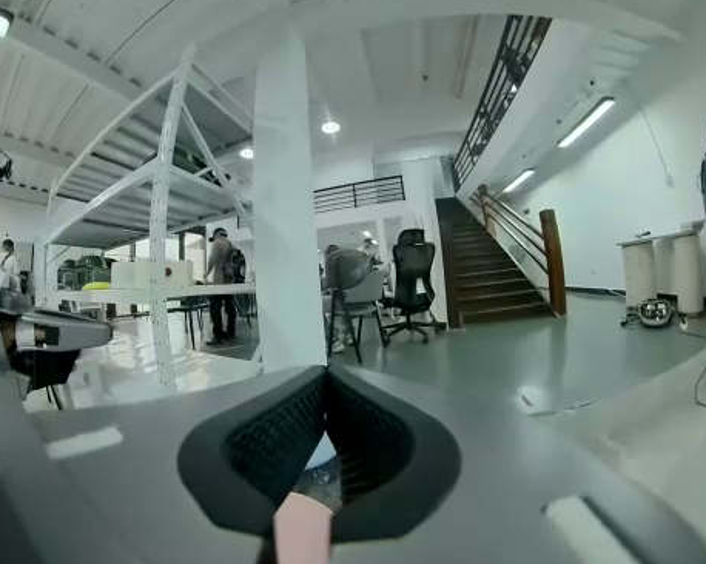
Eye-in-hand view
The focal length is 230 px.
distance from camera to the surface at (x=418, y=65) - 4169 mm
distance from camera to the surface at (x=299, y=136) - 1012 mm
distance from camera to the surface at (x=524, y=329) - 2197 mm
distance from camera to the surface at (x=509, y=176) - 4087 mm
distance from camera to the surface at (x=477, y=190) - 4607 mm
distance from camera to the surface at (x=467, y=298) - 3025 mm
